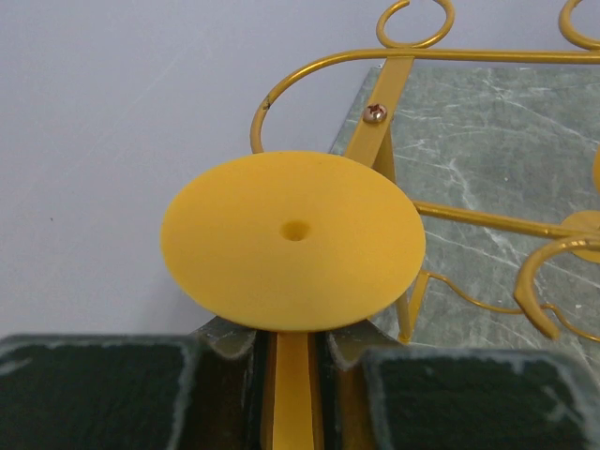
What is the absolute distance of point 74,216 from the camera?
0.825ft

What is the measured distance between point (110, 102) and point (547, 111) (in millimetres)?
605

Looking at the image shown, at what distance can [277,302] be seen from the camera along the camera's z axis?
86 mm

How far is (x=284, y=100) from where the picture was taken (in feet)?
1.54

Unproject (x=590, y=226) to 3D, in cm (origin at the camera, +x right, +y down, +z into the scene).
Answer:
(34.8, -0.1, 43.3)

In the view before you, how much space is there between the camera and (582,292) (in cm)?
39.5

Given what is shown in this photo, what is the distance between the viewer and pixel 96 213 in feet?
0.87

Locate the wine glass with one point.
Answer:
(292, 239)

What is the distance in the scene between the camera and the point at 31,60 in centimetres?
21.0

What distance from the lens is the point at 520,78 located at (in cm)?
61.7

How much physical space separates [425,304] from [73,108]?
39.2cm

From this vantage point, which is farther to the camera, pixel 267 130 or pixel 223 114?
pixel 267 130

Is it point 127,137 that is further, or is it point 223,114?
point 223,114

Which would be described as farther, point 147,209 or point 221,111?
point 221,111

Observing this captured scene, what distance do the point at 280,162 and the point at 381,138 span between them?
41mm

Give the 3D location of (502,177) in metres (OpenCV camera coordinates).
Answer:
(0.283, -0.070, 0.509)

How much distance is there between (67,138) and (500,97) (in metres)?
0.63

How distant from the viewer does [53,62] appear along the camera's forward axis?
22.0 centimetres
